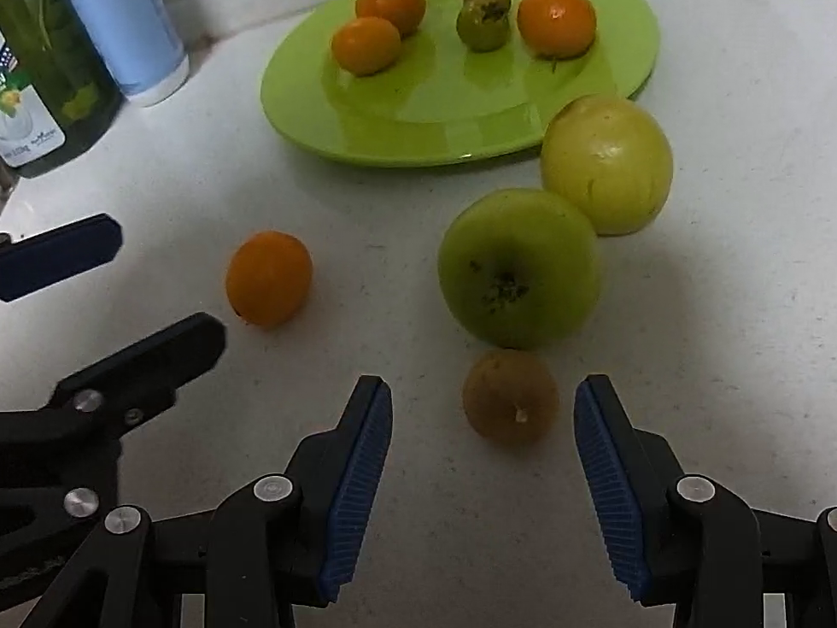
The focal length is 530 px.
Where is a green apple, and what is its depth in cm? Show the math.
Location: (519, 273)
Endpoints: (509, 189), (528, 349)
Span in the image = sqrt((528 - 509)**2 + (349 - 189)**2) = 161 px
Real span ~ 4.7 cm
Distance from the camera = focal length * real span / span in the image = 530 * 4.7 / 161 = 15.5 cm
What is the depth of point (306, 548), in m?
0.068
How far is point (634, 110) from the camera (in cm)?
17.4
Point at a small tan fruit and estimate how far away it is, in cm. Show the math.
Location: (510, 401)
Endpoints: (462, 398), (558, 398)
Span in the image = 558 - 462 = 96 px
Real span ~ 2.7 cm
Distance from the camera = focal length * real span / span in the image = 530 * 2.7 / 96 = 14.9 cm
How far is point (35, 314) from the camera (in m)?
0.216
